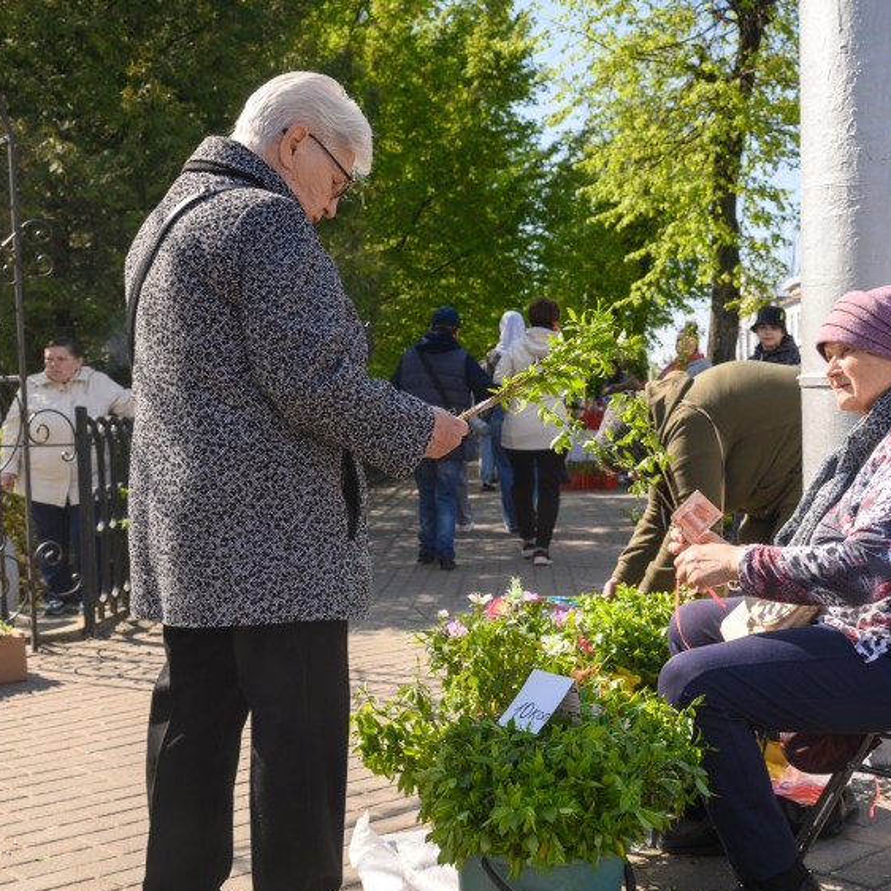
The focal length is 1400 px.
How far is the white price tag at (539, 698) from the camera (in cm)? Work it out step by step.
Opposite edges: (501, 715), (579, 714)
True size ≈ 18.0 cm
Size in the image = sqrt((579 - 501)^2 + (715 - 714)^2) = 78 px
Distance = focal length * true size / size in the image = 1400 * 18.0 / 78 = 323.1 cm
